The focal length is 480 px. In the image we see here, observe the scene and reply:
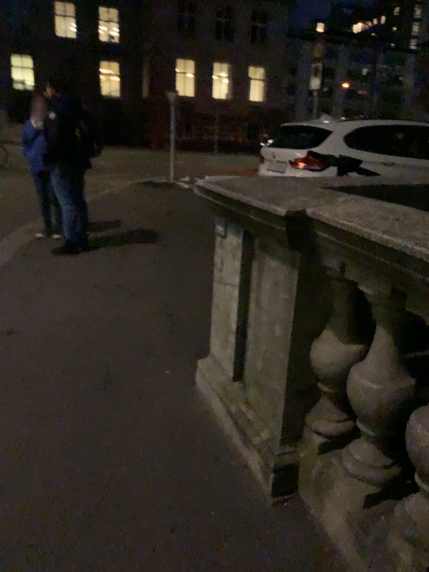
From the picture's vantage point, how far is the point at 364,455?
4.85 ft

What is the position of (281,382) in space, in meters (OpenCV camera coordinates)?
(0.23, 0.35, 1.63)

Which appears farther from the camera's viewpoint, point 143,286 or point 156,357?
point 143,286

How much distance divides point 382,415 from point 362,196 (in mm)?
658

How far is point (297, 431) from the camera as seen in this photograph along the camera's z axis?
1705 millimetres

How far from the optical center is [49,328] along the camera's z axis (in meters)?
3.05

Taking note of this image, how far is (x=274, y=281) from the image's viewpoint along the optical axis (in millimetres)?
1638

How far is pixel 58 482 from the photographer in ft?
5.81

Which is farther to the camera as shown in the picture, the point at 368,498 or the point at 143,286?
the point at 143,286

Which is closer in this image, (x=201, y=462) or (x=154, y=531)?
(x=154, y=531)

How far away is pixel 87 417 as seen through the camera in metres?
2.15

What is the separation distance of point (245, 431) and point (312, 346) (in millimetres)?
519

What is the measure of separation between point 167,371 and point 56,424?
0.67 metres

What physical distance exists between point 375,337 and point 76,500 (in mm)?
1174

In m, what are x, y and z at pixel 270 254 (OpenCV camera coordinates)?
(0.19, -0.09, 1.64)

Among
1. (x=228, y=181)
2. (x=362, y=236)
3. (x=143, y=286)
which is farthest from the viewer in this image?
(x=143, y=286)

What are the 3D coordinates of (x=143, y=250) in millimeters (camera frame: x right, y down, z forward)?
(-732, -305, 4965)

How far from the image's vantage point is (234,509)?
1.68m

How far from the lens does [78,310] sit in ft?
11.0

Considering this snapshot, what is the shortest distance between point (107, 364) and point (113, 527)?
112 centimetres

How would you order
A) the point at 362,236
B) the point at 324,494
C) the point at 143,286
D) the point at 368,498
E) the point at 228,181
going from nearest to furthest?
the point at 362,236 < the point at 368,498 < the point at 324,494 < the point at 228,181 < the point at 143,286

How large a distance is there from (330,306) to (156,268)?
2973mm

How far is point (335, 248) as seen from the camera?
4.50 feet
